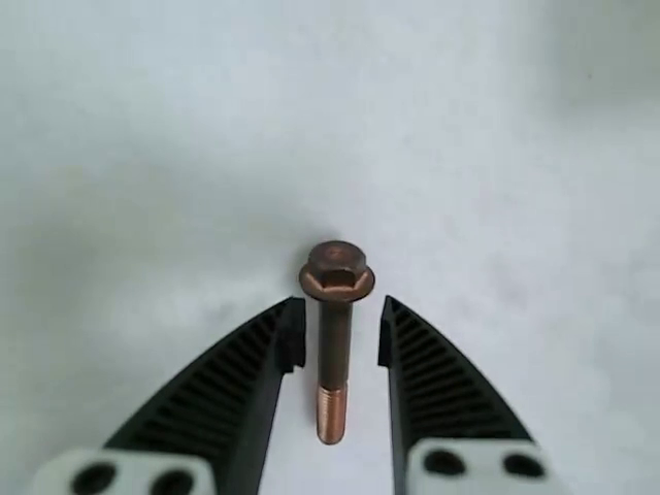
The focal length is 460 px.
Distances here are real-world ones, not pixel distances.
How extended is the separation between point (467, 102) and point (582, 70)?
0.095 feet

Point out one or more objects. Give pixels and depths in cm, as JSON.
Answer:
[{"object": "white table", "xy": [516, 155], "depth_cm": 12.7}, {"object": "copper bolt", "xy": [332, 352], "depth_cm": 14.2}]

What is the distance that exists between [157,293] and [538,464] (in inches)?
4.50

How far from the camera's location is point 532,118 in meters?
0.123

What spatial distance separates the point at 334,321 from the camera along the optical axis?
134 millimetres

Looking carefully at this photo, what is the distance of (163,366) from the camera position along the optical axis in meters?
0.157

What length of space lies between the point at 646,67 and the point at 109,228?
151 mm

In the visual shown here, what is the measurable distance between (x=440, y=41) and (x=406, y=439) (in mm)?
92

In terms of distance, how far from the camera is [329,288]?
128mm

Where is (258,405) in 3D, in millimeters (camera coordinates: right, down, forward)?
(-15, 33, 96)

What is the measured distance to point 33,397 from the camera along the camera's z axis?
163mm

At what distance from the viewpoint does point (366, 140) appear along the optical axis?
0.125m

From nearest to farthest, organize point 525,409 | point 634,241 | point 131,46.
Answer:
1. point 131,46
2. point 634,241
3. point 525,409

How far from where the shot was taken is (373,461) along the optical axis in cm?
17.6

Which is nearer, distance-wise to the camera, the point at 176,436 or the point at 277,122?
the point at 176,436

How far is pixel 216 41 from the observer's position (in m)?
0.115

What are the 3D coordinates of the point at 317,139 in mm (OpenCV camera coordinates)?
(-4, -29, 125)
